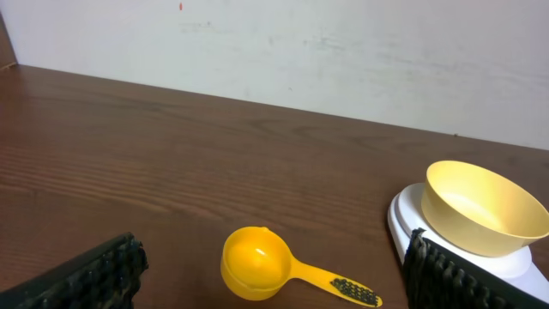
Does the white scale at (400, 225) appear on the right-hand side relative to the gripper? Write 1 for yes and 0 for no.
1

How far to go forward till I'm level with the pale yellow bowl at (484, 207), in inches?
7.8 inches

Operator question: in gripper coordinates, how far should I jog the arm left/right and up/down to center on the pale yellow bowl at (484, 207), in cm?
right 24.8 centimeters / down 12.9 centimeters

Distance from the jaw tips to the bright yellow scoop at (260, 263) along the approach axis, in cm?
12.3 centimeters

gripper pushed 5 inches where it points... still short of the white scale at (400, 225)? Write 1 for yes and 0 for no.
1

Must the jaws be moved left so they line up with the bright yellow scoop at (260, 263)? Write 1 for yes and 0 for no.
1

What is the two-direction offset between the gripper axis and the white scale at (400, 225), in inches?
right 5.6 inches / down 5.6 inches

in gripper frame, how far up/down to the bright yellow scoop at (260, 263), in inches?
down 5.5 inches

